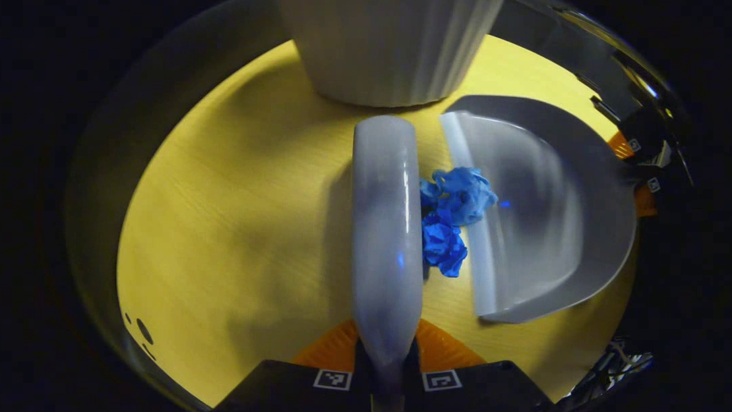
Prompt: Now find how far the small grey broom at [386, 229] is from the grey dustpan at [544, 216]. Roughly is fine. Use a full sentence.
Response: Taking depth into account, the grey dustpan at [544, 216] and the small grey broom at [386, 229] are 16 cm apart.

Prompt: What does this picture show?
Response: A gripper holds a grey brush-like tool next to crumpled blue pieces and a grey dustpan on a yellow surface.

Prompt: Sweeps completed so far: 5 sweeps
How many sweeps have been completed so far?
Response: 5 sweeps

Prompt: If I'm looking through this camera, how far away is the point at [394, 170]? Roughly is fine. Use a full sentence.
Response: The distance between the lens and the point at [394, 170] is 12 cm.

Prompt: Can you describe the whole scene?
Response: On a yellow tabletop, a gripper with orange fingers holds a grey sweeping tool upright in the view. Crumpled blue pieces lie between it and a grey dustpan on the right, which another gripper seems to hold. A pale ribbed container stands at the top, and the edges of the view are dark.

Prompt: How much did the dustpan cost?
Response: Can't tell from the photo.

